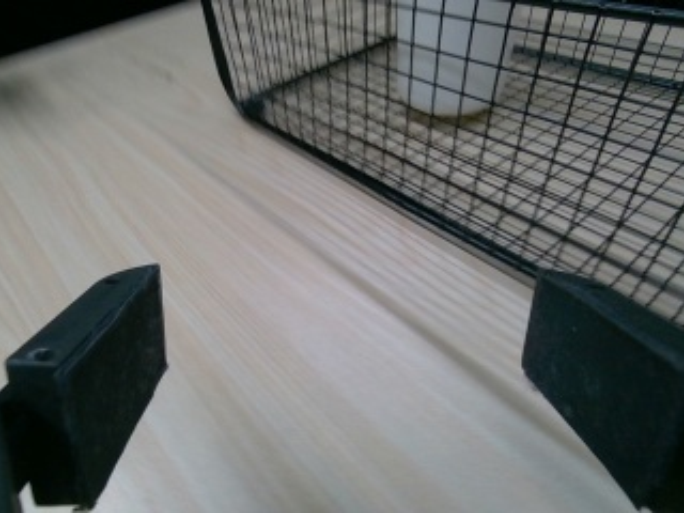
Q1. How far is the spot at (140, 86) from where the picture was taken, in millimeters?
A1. 378 millimeters

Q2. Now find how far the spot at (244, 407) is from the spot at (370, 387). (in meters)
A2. 0.045 meters

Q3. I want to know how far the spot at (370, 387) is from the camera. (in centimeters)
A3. 16.7 centimeters

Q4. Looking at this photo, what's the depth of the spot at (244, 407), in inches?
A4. 6.4 inches

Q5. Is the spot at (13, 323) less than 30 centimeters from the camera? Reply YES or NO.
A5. YES

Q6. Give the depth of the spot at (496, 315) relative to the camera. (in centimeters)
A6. 19.0 centimeters

